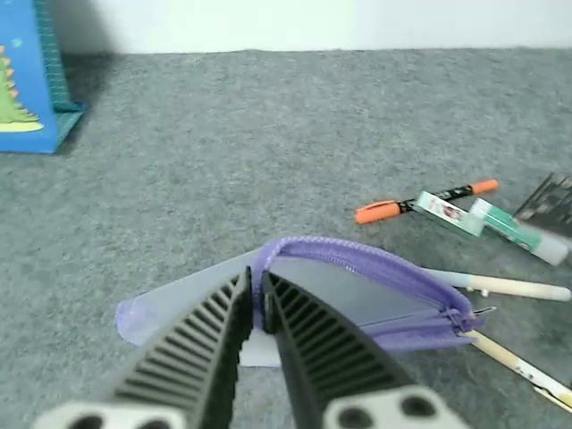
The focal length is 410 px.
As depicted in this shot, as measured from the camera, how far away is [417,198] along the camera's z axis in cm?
31.1

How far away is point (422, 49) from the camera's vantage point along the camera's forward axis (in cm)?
36.8

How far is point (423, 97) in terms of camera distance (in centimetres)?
35.4

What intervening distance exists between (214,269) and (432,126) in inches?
8.53

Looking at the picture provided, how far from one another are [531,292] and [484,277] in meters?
0.032

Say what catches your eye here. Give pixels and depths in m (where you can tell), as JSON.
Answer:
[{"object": "white-and-green tube", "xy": [514, 234], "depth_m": 0.296}, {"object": "orange marker", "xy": [384, 212], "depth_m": 0.310}, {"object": "plain pencil", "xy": [500, 286], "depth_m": 0.281}, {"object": "purple zip", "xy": [375, 263]}, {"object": "blue box", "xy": [27, 80], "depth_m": 0.300}]

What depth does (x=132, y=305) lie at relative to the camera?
0.277m

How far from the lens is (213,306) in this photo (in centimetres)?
11.1

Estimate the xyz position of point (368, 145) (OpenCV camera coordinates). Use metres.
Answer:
(0.077, -0.055, 0.340)

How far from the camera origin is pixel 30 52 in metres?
0.288

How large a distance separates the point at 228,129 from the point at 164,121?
0.055 m

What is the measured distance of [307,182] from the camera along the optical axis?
0.328 m

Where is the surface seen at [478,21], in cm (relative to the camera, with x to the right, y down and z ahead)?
(17.6, -16.5, 35.5)

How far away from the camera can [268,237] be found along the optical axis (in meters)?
0.313

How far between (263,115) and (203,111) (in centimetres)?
5.1
